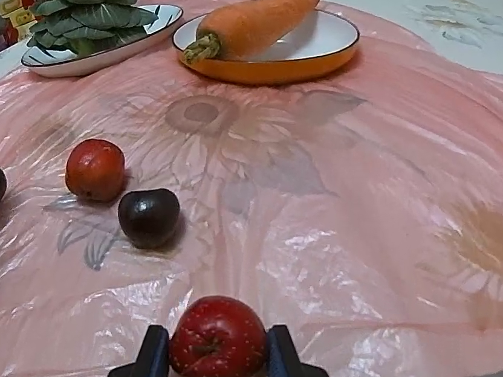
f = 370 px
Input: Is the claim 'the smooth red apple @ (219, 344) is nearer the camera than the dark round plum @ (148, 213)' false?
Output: no
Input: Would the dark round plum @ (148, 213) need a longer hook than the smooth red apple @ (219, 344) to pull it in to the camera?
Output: yes
